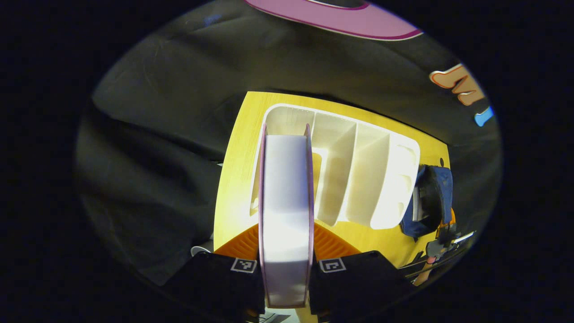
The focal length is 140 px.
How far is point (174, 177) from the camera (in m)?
0.422
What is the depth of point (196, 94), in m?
0.255
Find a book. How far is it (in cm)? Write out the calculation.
Pixel: (285, 211)
Endpoints: (258, 216), (314, 216)
Apparent size = 314 − 258 = 56 px
Real size ≈ 4.1 cm
Distance = focal length × real size / apparent size = 140 × 4.1 / 56 = 10.2 cm
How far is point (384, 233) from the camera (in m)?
0.386
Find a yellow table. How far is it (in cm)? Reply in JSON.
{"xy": [232, 180], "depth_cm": 38.4}
